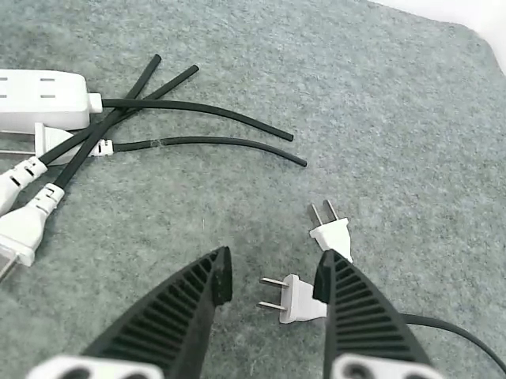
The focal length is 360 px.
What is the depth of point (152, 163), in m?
0.214
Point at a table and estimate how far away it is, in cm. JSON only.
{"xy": [410, 118], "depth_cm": 33.8}
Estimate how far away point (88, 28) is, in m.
0.257
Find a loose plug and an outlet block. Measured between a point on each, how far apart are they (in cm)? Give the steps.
Loose plug: at (297, 298), depth ≈ 18.7 cm
Outlet block: at (39, 98), depth ≈ 18.8 cm
Offset in the image plane ≈ 17.2 cm
Depth offset = 18.8 − 18.7 = 0.1 cm
Distance = √(offset in the image plane² + depth offset²) = √(17.2² + 0.1²) = 17.2 cm
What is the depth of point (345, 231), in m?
0.224
